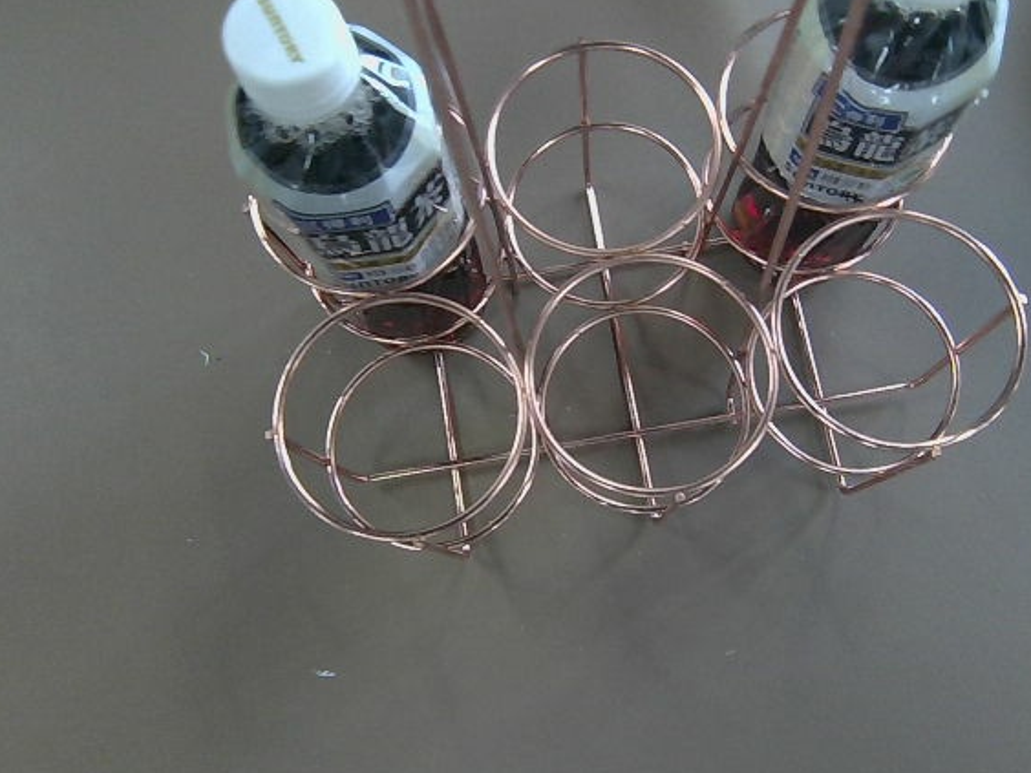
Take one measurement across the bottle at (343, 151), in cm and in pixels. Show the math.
Real size ≈ 5.7 cm
Edge pixels: (246, 182), (438, 122)
Size in pixels = √((438 − 246)² + (182 − 122)²) = 201 px
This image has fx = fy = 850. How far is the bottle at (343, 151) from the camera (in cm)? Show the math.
Depth = focal length × real size ÷ size in pixels = 850 × 5.7 ÷ 201 = 24.1 cm
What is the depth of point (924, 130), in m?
0.258
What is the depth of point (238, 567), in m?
0.393
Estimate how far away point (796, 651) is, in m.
0.378
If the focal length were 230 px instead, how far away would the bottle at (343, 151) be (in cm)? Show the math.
Depth = focal length × real size ÷ size in pixels = 230 × 5.7 ÷ 201 = 6.5 cm
